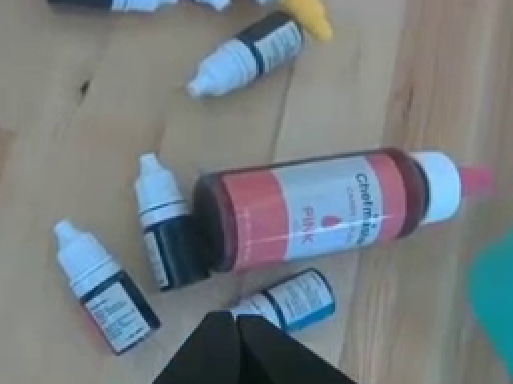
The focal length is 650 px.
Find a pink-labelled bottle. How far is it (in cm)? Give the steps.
Pixel: (293, 211)
Endpoints: (337, 157), (350, 248)
Span in pixels = √((350 - 337)² + (248 - 157)²) = 92 px
Real span ≈ 3.2 cm
Depth = focal length × real span / span in pixels = 650 × 3.2 / 92 = 22.6 cm
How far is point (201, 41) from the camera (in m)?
0.26
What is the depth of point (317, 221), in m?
0.22
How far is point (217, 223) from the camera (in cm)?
21.8
